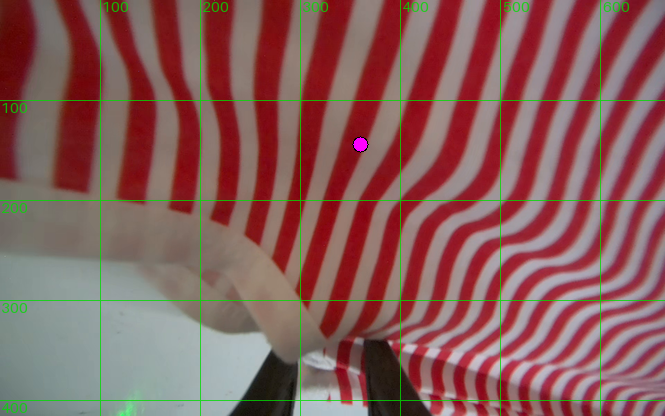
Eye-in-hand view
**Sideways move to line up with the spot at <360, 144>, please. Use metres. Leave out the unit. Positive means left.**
-0.008

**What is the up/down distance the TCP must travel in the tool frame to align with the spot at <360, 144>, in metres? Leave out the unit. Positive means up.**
+0.074

